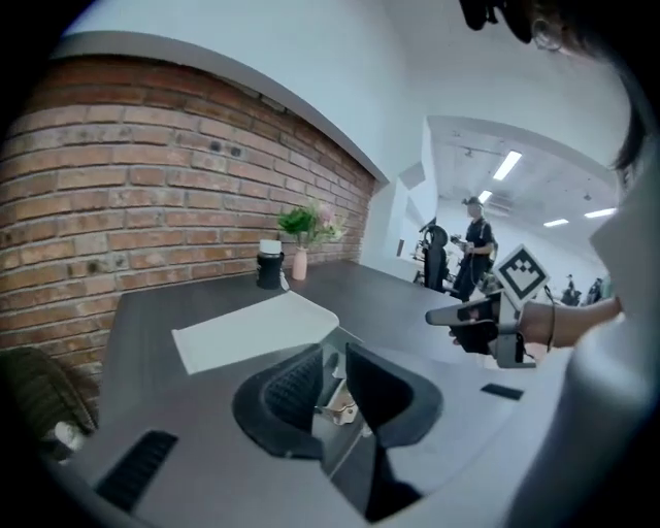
Q1. Camera-wise, the point at x=288, y=273 or the point at x=382, y=249, which is closer?
A1. Comparing the point at x=288, y=273 and the point at x=382, y=249, the smaller distance from the camera belongs to the point at x=288, y=273.

Q2. The point at x=321, y=226 or the point at x=209, y=325: which one is nearer the camera?
A2. When the point at x=321, y=226 and the point at x=209, y=325 are compared by distance to the camera, the closer is the point at x=209, y=325.

Q3. Which of the two, the point at x=467, y=178 or the point at x=391, y=340, is further from the camera?
A3. Out of the point at x=467, y=178 and the point at x=391, y=340, the one further from the camera is the point at x=467, y=178.

Q4. Between the point at x=382, y=249 and the point at x=464, y=189, what's the distance?
A4. distance from the point at x=382, y=249 to the point at x=464, y=189 is roughly 4273 mm

Q5. Is distance camera to the point at x=464, y=189 smaller than 1000 mm?
A5. No.

Q6. Please estimate how far the point at x=391, y=340 lies from the point at x=467, y=178.
A6. The actual distance between the point at x=391, y=340 and the point at x=467, y=178 is close to 4724 mm.

